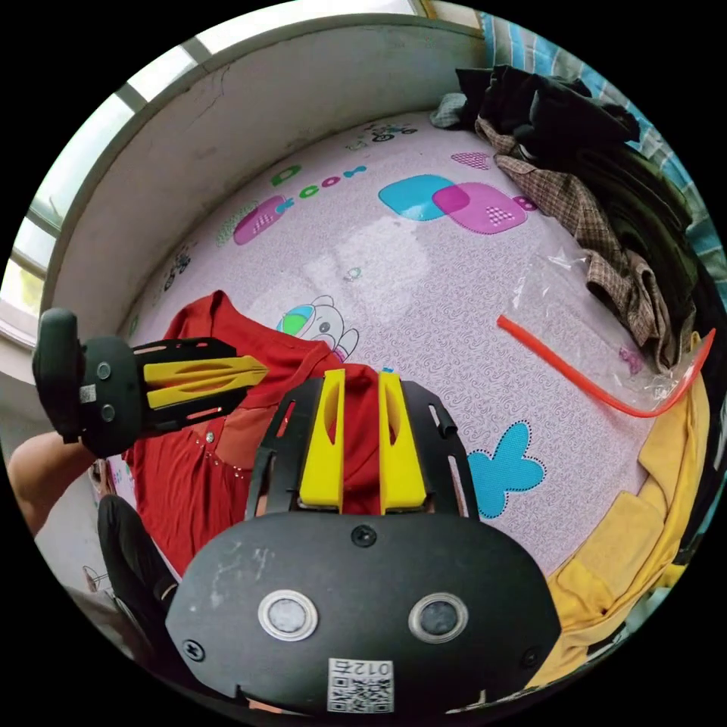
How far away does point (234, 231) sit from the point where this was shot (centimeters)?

The depth is 35.6 centimeters.

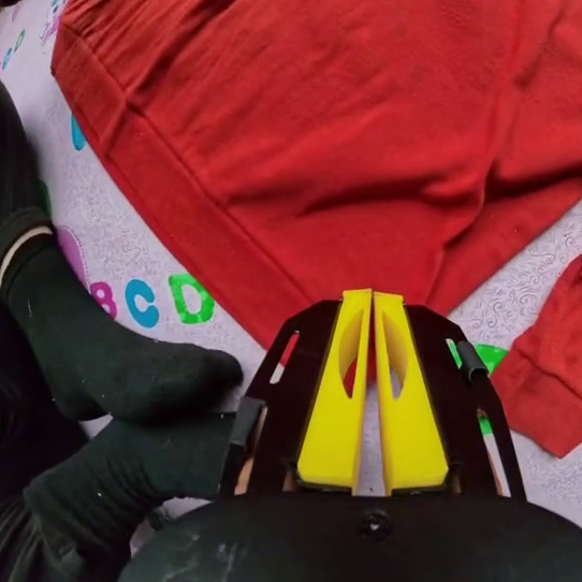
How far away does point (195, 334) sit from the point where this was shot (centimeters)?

The depth is 22.4 centimeters.

